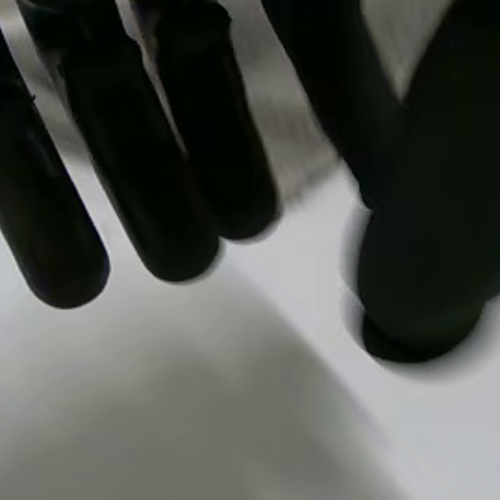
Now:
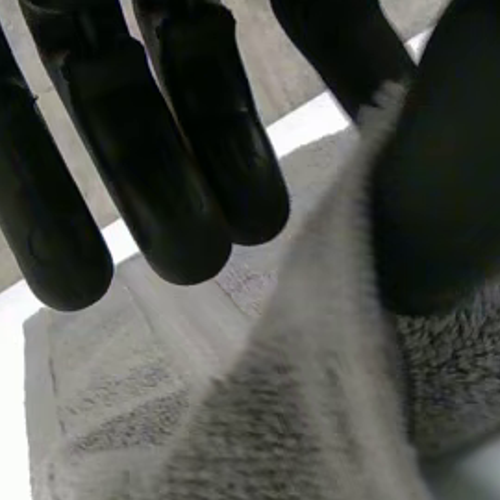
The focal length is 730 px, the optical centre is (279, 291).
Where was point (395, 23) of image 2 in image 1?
out of view
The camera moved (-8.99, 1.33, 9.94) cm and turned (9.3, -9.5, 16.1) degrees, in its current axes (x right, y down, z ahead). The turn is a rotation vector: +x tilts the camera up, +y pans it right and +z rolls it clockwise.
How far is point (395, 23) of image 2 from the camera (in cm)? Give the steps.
Match in image 1: out of view, so can't triangulate
Estimated depth ≈ 69.9 cm
